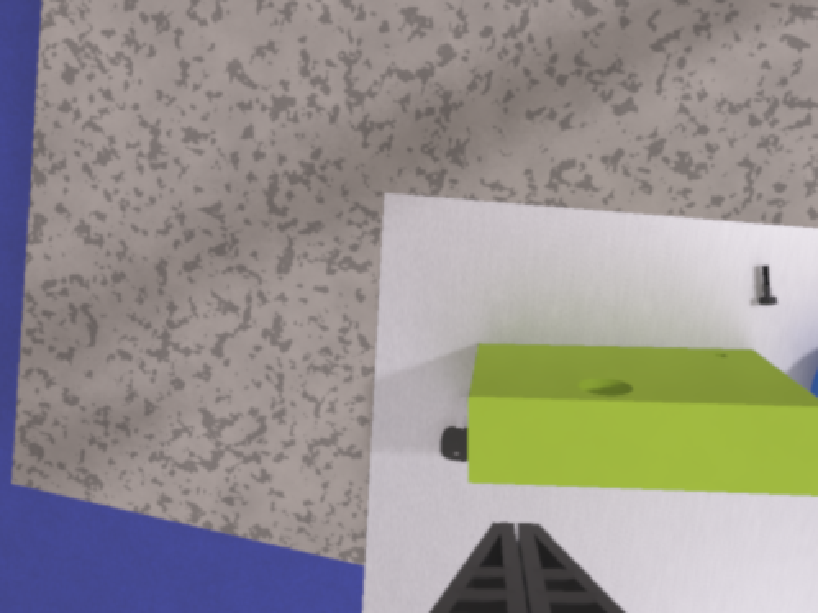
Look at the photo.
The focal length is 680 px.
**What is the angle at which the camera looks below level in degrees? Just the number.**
76

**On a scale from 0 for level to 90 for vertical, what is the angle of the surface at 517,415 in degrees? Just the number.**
0

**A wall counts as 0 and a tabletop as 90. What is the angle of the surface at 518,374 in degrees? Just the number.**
0

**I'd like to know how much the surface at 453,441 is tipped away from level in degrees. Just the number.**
0

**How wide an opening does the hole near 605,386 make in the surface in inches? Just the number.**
1.3

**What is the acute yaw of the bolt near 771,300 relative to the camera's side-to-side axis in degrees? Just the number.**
80

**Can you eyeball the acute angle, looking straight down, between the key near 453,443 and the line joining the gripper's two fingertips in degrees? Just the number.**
84

